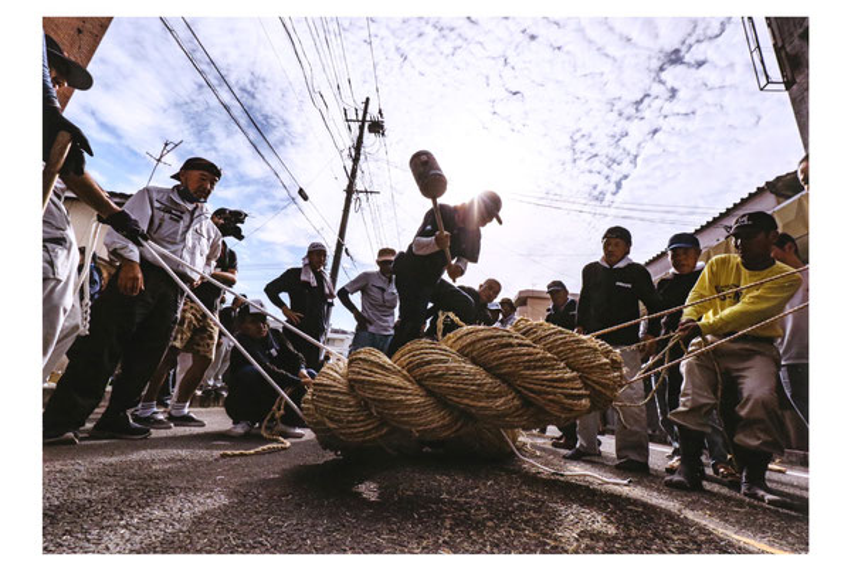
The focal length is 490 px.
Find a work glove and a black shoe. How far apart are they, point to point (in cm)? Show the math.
Work glove: at (77, 141), depth ≈ 132.2 cm
Black shoe: at (118, 428), depth ≈ 233.6 cm
Gap across the image ≈ 119.8 cm
Depth gap = 233.6 - 132.2 = 101.4 cm
Total distance = √(gap across the image² + depth gap²) = √(119.8² + 101.4²) = 157.0 cm
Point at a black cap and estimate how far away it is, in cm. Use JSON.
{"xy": [67, 65], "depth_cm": 157.1}
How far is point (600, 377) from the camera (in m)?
1.395
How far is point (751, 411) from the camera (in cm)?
190.5
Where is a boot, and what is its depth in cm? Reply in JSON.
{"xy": [688, 461], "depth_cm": 198.1}
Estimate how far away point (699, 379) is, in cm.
210.2
